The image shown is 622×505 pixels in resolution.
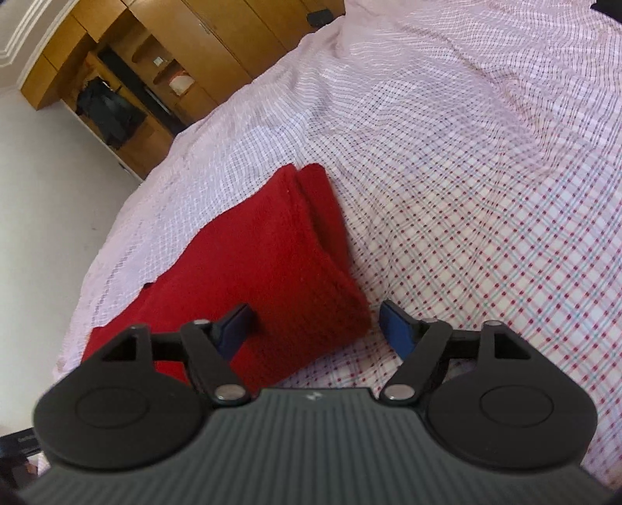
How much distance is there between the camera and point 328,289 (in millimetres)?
130

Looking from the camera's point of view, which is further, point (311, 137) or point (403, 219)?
point (311, 137)

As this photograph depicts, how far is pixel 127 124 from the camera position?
2.203 m

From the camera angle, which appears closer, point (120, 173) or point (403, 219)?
point (403, 219)

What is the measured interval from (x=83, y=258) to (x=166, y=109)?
170.7 centimetres

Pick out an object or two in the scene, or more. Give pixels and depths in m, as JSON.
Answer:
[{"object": "dark garment", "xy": [109, 113], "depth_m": 2.058}, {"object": "pink checked sheet", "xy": [467, 175], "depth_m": 0.154}]

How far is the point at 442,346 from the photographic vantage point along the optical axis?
7.4cm

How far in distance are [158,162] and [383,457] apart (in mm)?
3247

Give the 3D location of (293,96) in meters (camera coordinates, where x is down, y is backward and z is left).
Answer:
(-0.258, -0.470, 0.034)

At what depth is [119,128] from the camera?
7.084 ft

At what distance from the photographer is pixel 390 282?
14.5 centimetres

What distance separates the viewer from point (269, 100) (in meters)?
0.546

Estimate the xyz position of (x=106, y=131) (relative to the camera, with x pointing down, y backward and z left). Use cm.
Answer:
(-107.4, -215.5, 205.0)

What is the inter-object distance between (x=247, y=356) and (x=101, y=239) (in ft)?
8.452

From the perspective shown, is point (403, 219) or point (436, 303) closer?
point (436, 303)

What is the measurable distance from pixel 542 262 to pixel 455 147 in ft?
0.349

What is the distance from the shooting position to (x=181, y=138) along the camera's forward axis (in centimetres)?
119.8

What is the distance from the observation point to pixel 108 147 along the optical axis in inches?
101.40
